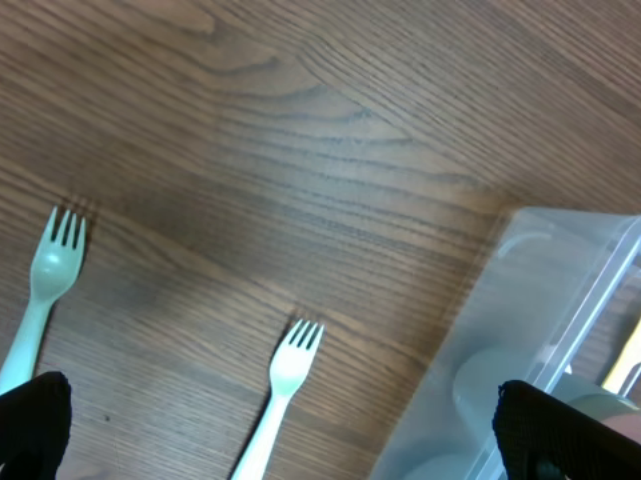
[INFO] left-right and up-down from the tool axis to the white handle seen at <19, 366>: left by 15.7 centimetres, down by 10.6 centimetres
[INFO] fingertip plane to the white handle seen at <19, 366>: 12.5 centimetres
